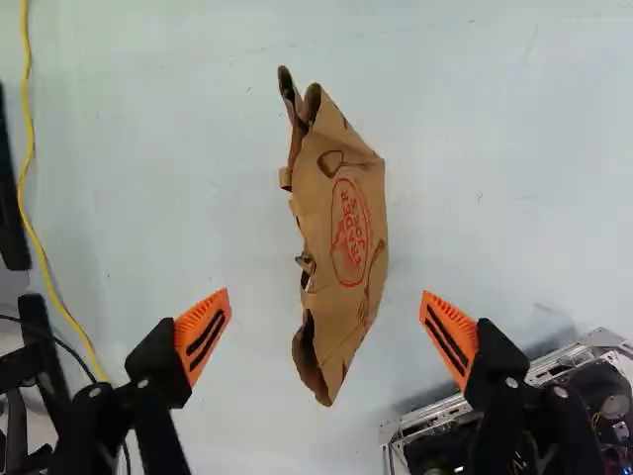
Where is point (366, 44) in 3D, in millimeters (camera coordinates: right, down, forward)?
(86, -432, 499)

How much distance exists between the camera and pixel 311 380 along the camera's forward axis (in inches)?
11.06

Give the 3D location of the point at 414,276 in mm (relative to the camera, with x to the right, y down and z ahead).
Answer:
(214, 72, 568)

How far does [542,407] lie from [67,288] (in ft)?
3.556

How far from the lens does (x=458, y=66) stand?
0.484 metres

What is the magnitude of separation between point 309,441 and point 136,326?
24.11 inches

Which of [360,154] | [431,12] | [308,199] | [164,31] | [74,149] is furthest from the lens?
[74,149]

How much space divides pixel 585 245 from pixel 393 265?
0.415 m

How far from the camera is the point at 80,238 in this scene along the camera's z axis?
2.221ft

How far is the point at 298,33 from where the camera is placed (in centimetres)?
51.3

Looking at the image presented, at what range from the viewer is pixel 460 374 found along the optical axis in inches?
5.06

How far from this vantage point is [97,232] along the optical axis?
2.182 feet

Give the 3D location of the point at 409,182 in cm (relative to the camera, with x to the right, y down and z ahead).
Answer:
(19.0, -14.5, 53.5)

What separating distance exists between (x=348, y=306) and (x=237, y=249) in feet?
1.249

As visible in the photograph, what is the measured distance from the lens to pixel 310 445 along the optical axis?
0.685 metres

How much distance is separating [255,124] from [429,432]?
2.673ft

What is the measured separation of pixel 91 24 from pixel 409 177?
35.25 inches

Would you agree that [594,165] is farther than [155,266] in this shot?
No

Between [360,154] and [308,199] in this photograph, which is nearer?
[308,199]

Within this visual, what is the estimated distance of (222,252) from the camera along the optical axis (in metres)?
0.625

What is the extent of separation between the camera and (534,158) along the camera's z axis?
1.618ft

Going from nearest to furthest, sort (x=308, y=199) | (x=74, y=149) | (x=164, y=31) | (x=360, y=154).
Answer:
(x=308, y=199) → (x=360, y=154) → (x=164, y=31) → (x=74, y=149)

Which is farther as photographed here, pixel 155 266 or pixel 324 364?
pixel 155 266
